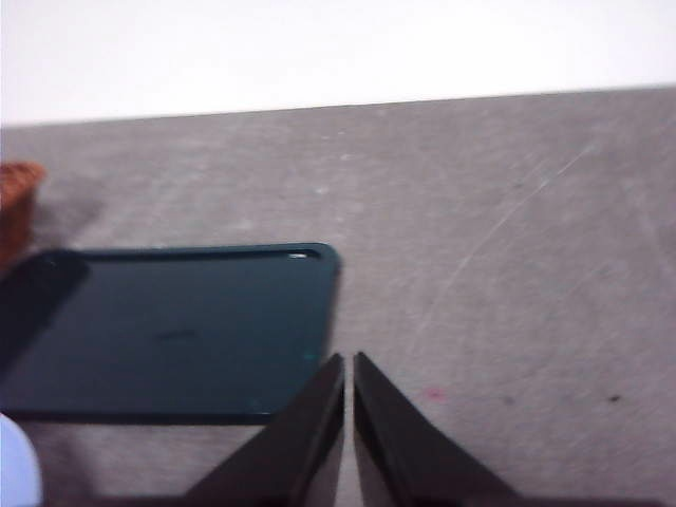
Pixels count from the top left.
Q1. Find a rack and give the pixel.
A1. I'd need a view that shows the rack, and this one doesn't.

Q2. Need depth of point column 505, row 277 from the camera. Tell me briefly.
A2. 33.2 centimeters from the camera.

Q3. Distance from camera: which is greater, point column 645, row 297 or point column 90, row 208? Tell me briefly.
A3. Point column 90, row 208 is the farther one.

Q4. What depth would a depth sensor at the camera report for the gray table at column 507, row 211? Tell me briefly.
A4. Approximately 40.4 centimeters.

